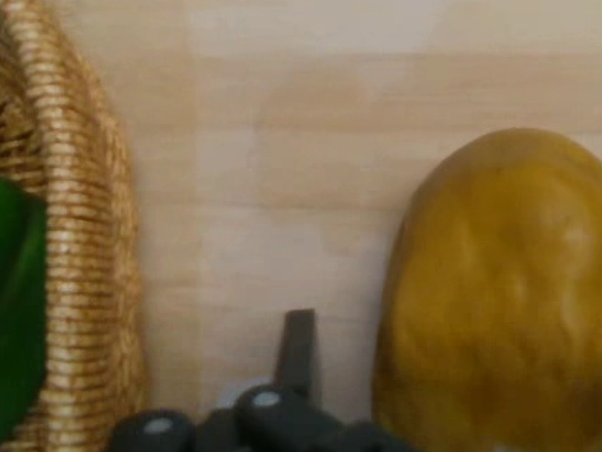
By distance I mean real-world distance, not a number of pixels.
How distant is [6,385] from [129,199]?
61 mm

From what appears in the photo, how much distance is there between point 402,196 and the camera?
25.6cm

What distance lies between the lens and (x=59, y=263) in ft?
0.616

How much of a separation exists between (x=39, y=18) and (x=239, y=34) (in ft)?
0.296

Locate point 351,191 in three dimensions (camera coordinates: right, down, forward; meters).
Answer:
(0.016, -0.011, 0.261)

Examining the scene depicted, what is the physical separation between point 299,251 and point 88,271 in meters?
0.086

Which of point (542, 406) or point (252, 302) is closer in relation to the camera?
point (542, 406)

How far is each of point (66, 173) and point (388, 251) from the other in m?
0.104

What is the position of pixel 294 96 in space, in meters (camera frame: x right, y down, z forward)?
(-0.002, -0.042, 0.271)

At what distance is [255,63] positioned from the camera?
10.90 inches

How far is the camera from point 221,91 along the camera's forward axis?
0.914 feet

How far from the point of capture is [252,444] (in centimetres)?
12.9

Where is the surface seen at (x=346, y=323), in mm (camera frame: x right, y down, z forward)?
(14, 30, 257)

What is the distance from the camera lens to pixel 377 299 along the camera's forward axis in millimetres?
255

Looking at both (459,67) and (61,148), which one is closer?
(61,148)

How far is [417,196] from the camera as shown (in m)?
0.217

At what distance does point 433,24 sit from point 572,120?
0.053 m

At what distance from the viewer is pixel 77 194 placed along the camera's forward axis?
0.629 feet

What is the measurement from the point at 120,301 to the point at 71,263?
3.7cm

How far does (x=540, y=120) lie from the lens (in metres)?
0.247

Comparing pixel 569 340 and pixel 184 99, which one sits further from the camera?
pixel 184 99
